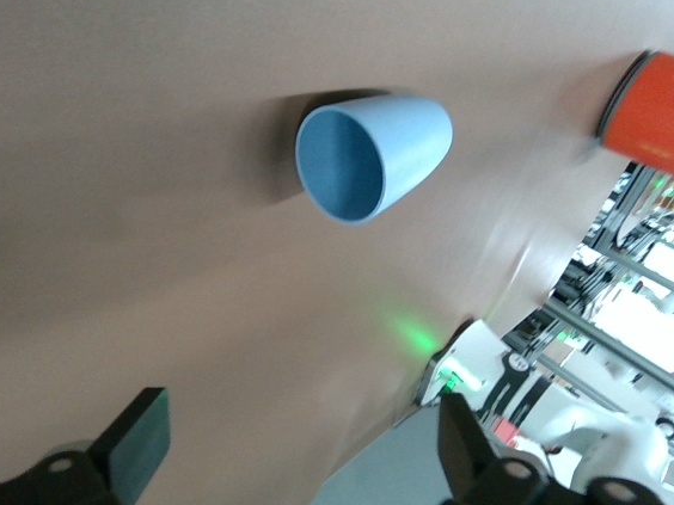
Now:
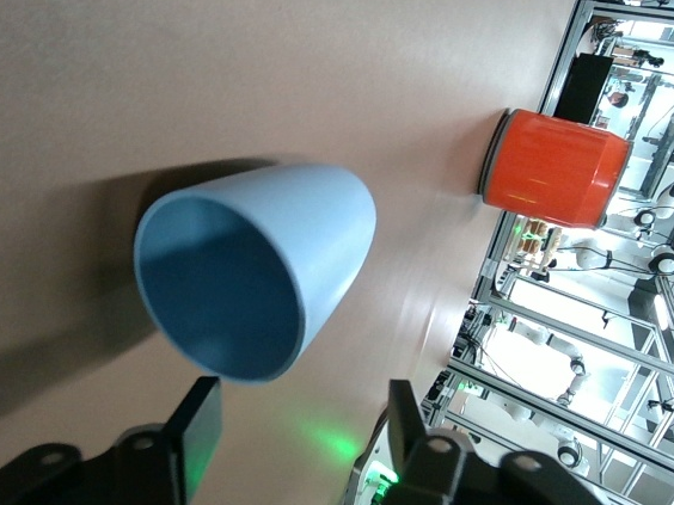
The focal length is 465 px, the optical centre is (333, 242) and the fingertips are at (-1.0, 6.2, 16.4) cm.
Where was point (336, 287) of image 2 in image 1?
[409, 177]
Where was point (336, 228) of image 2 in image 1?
[416, 139]
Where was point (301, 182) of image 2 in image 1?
[400, 107]
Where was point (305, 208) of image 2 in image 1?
[397, 123]
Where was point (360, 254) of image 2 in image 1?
[431, 162]
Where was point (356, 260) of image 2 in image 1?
[427, 165]
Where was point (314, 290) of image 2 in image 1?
[394, 173]
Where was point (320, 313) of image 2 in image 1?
[396, 188]
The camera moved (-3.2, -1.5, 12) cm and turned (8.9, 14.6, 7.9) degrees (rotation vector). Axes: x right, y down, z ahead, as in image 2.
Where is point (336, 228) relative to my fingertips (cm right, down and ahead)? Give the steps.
In image 1: (416, 139)
Lens distortion: small
With the camera's turn undone = (416, 139) rotated by (-8.9, -14.6, -7.9) degrees = (287, 212)
Shift in x = 287 - 336 = -49 px
Pixels from centre = 287 - 333 = -46 px
Depth = (focal length * move right - pixels from centre * move ahead) / shift = (465 * (-3.2) - (-46) * 12) / (-49) = (-1488 - (-552)) / (-49) = -936 / (-49) = 19.1 cm
Right of the camera = (x - centre x) * depth / focal length = (336 - 333) * 19.1 / 465 = 0.1 cm
Down from the camera = (y - centre y) * depth / focal length = (228 - 242) * 19.1 / 465 = -0.6 cm
From the fingertips = (right, down, depth) - fingertips = (0.1, -0.6, 19.1) - (-1.0, 6.2, 16.4) = (1.1, -6.8, 2.7) cm
If I closed now, would that point be between the fingertips? no
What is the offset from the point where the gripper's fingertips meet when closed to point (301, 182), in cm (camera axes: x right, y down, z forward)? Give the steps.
In image 1: (400, 107)
Lens distortion: small
With the camera's turn undone = (400, 107) rotated by (-8.9, -14.6, -7.9) degrees = (267, 183)
Shift in x = 267 - 301 = -34 px
Pixels from centre = 267 - 333 = -66 px
Depth = (focal length * move right - pixels from centre * move ahead) / shift = (465 * (-3.2) - (-66) * 12) / (-34) = (-1488 - (-792)) / (-34) = -696 / (-34) = 20.5 cm
Right of the camera = (x - centre x) * depth / focal length = (301 - 333) * 20.5 / 465 = -1.4 cm
Down from the camera = (y - centre y) * depth / focal length = (182 - 242) * 20.5 / 465 = -2.6 cm
From the fingertips = (right, down, depth) - fingertips = (-1.4, -2.6, 20.5) - (-1.0, 6.2, 16.4) = (-0.4, -8.8, 4.1) cm
If I closed now, would that point be between the fingertips? no
